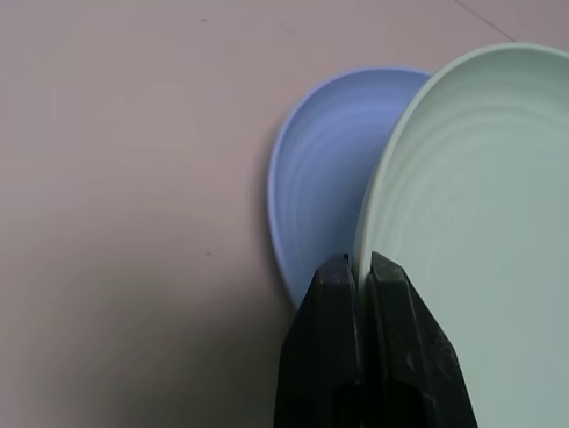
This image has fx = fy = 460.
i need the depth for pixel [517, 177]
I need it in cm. 16.1 cm from the camera.
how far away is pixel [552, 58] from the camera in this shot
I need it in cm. That's 15.4 cm.
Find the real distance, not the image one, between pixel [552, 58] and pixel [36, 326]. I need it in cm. Roughly 20.2 cm in a straight line.
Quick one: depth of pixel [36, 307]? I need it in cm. Around 16.2 cm.
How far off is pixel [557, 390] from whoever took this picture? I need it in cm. About 14.6 cm from the camera.
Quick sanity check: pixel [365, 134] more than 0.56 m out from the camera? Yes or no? no
